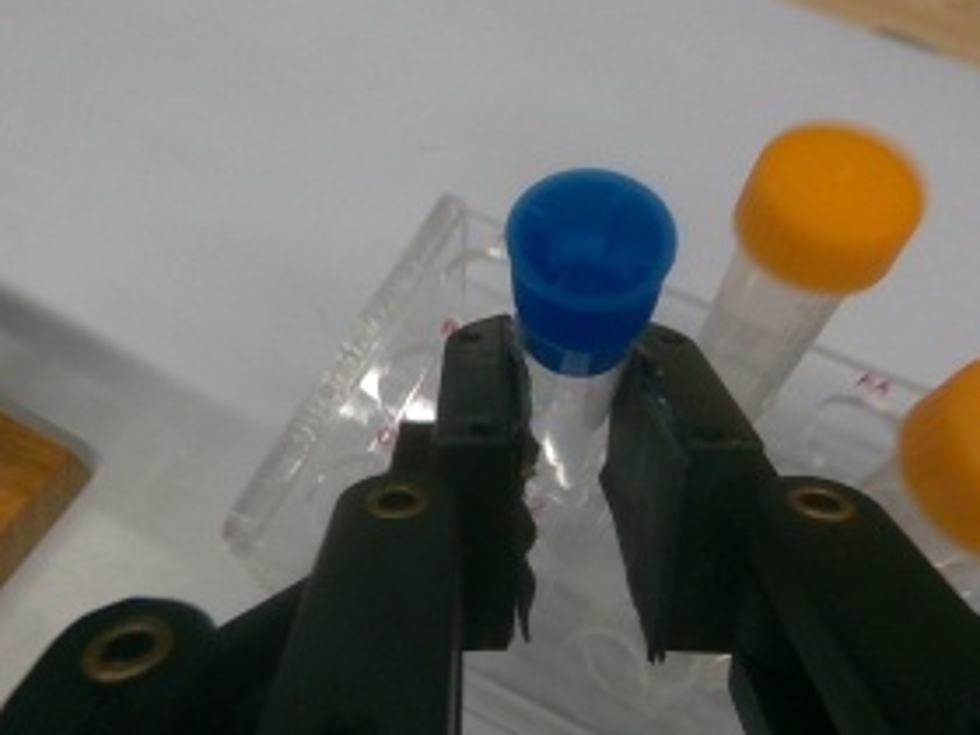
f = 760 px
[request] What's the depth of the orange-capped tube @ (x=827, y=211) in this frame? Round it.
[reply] Approximately 9 cm
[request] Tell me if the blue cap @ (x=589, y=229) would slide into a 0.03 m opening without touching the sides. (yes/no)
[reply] Yes
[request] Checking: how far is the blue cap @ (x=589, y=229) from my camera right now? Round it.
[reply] Approximately 7 cm
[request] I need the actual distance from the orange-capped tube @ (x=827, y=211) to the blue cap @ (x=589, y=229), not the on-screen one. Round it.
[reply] Approximately 4 cm
